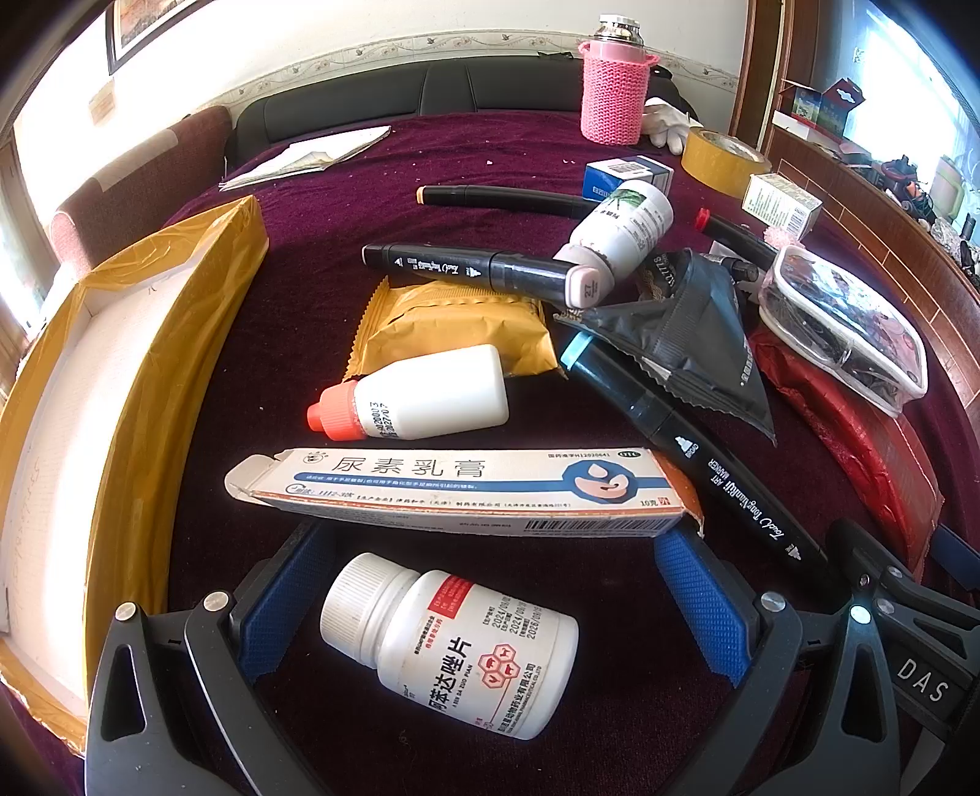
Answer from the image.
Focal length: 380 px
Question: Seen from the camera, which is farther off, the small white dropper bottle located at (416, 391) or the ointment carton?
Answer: small white dropper bottle

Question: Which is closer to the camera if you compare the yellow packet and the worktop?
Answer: yellow packet

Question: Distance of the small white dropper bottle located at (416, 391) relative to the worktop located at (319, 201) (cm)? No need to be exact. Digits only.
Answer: 26

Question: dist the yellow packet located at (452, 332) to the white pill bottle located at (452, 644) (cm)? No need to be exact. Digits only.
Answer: 10

